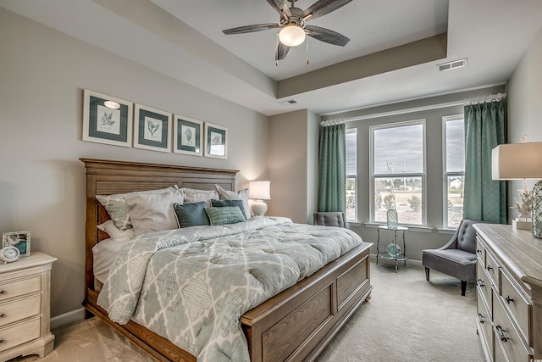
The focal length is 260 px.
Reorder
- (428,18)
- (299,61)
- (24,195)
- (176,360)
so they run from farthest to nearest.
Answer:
(299,61) > (428,18) > (24,195) > (176,360)

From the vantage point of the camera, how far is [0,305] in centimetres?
178

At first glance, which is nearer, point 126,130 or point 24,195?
point 24,195

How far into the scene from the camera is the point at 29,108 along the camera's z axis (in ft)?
7.56

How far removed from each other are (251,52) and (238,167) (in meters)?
1.87

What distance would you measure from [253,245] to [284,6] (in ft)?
6.37

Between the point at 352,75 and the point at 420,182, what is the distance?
215 centimetres

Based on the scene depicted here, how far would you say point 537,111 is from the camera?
2.44 metres

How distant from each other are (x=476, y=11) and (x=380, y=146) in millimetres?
2640

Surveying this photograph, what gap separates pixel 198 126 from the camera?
3.83 meters

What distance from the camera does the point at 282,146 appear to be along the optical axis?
198 inches

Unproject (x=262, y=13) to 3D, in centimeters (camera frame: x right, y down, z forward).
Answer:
(-8, -174, 269)

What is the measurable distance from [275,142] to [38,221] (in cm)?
371

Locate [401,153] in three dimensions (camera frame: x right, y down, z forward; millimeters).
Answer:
(2262, -483, 4484)

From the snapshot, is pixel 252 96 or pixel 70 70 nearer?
pixel 70 70

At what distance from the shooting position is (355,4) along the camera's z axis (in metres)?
2.51

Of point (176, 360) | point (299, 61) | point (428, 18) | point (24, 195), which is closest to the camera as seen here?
point (176, 360)

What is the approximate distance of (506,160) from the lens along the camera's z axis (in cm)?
188

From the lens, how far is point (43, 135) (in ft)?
7.84

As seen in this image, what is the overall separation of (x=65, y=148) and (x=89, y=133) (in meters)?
0.26

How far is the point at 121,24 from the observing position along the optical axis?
2344 millimetres

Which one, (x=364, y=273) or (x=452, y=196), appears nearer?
(x=364, y=273)

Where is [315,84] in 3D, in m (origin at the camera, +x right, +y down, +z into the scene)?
(0.66, -1.43, 3.85)
